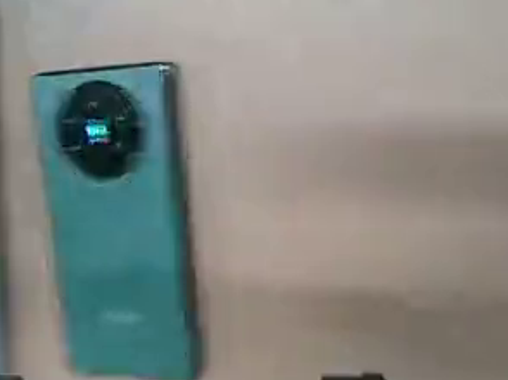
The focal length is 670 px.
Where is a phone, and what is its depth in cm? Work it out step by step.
Location: (123, 259)
Edges: (102, 66), (132, 377)
Apparent size = √((132 − 102)² + (377 − 66)²) = 312 px
Actual size ≈ 15.2 cm
Depth = focal length × actual size / apparent size = 670 × 15.2 / 312 = 32.6 cm
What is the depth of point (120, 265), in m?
0.320
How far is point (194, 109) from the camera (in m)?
0.312
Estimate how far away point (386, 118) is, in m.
0.290
